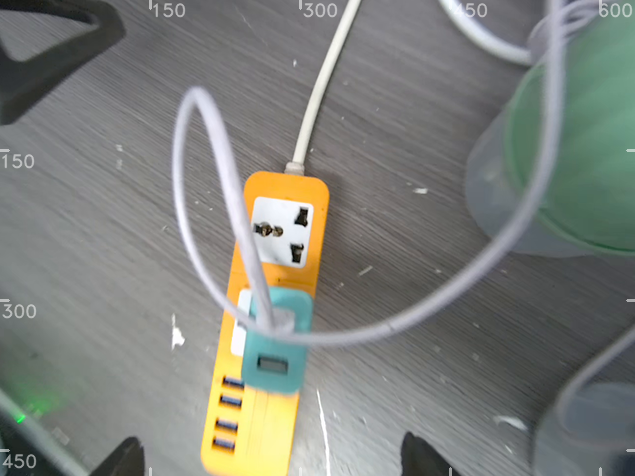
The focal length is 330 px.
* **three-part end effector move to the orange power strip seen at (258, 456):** 0.4 inches to the left, 2.6 inches down, 1.8 inches forward
